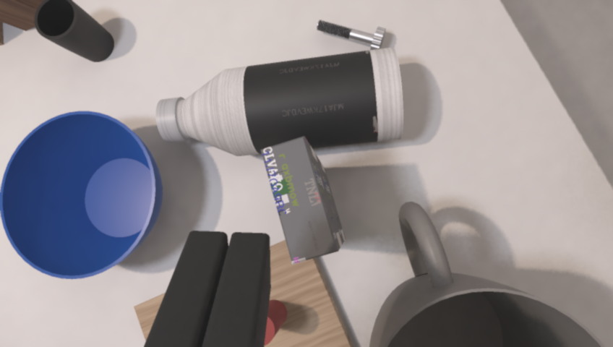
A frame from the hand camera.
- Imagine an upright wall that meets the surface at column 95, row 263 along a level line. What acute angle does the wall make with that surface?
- 21 deg
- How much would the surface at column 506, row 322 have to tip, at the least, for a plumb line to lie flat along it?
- 9 deg
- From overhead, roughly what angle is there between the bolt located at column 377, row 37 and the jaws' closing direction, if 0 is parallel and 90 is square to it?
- 17 deg
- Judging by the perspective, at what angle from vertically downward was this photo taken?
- 10 deg
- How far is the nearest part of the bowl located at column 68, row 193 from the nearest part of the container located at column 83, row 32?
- 0.058 m
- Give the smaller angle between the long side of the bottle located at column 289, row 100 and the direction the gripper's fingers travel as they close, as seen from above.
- 7 deg
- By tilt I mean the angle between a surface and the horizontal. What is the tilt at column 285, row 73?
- 27 deg
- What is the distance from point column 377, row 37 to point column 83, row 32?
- 0.207 m
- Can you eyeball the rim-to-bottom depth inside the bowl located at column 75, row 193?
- 0.050 m
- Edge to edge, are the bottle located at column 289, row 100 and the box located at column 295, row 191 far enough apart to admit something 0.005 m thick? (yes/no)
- yes
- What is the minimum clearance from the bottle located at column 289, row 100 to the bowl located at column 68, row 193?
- 0.011 m
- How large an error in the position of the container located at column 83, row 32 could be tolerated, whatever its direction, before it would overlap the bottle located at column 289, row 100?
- 0.077 m
